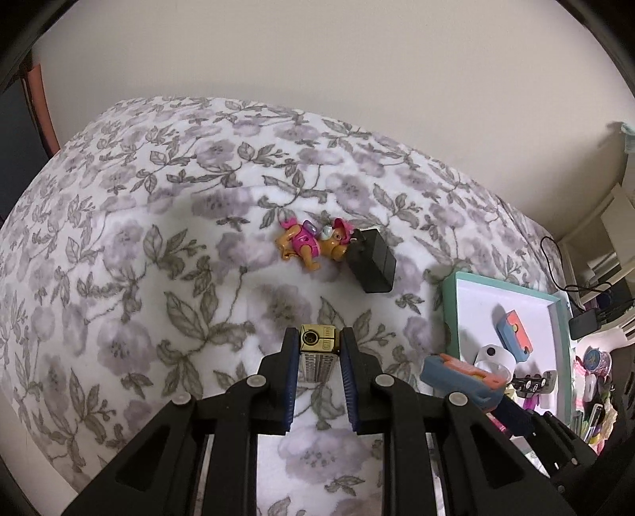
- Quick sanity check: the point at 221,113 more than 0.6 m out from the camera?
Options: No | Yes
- No
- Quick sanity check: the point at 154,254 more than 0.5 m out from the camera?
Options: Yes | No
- No
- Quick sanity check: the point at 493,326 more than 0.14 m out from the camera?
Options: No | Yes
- Yes
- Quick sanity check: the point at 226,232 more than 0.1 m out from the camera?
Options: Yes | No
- Yes
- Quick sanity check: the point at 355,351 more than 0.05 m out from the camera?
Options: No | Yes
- Yes
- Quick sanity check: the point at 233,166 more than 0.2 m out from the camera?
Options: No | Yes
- Yes
